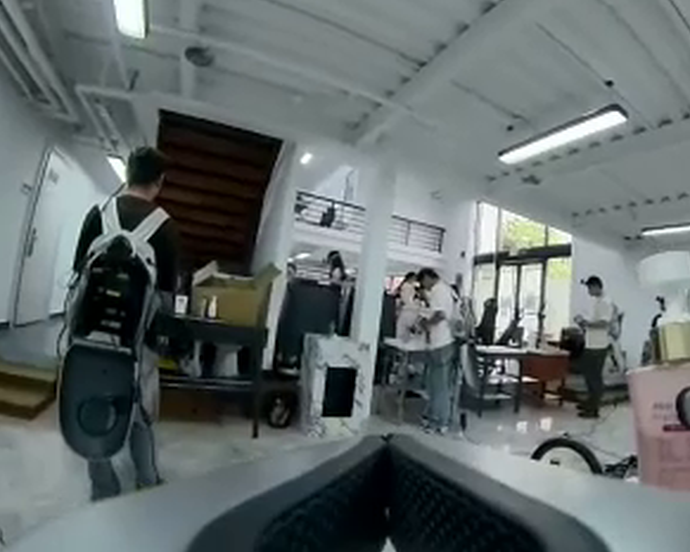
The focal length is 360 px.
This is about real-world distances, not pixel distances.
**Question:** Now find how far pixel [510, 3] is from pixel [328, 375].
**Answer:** It's about 9.7 feet.

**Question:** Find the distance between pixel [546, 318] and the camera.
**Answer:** Approximately 15.4 feet.

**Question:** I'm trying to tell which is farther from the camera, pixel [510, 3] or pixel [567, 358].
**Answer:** Pixel [567, 358], I'd say.

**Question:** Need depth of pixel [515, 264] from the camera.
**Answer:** That's 16.1 feet.

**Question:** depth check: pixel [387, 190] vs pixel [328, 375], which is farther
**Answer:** My answer is pixel [387, 190].

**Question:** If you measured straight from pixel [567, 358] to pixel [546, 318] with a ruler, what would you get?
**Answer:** Straight line: 2.2 feet.

